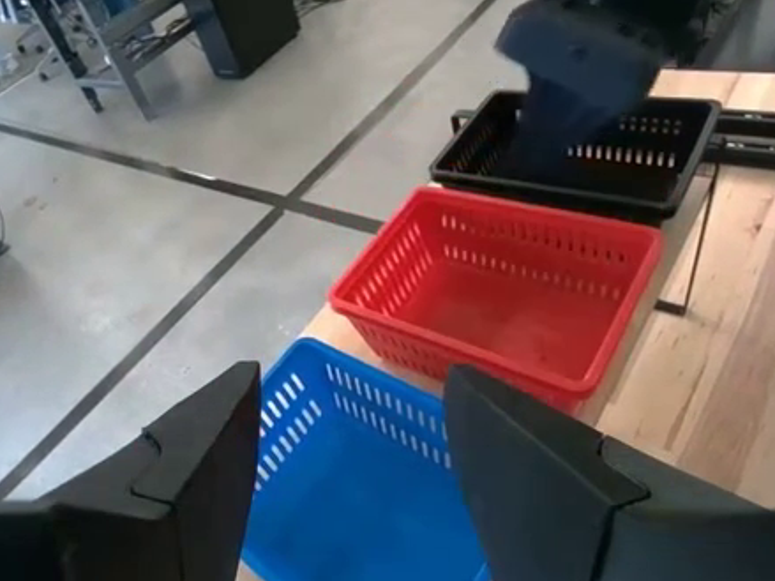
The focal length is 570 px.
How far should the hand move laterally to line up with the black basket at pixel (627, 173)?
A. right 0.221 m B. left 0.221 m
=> A. right 0.221 m
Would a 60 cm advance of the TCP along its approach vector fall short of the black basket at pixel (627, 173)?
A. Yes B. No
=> B. No
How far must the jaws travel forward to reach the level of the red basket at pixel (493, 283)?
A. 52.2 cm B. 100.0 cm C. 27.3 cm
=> C. 27.3 cm
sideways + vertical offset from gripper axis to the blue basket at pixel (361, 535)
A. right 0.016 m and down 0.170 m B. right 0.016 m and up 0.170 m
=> A. right 0.016 m and down 0.170 m
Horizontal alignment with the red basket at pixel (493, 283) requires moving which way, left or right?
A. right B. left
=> A. right
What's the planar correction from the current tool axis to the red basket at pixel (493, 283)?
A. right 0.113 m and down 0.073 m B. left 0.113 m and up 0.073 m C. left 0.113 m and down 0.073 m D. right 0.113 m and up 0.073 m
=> A. right 0.113 m and down 0.073 m
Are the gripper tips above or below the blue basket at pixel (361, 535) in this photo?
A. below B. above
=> B. above
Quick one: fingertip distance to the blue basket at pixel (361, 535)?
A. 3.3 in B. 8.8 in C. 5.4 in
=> B. 8.8 in
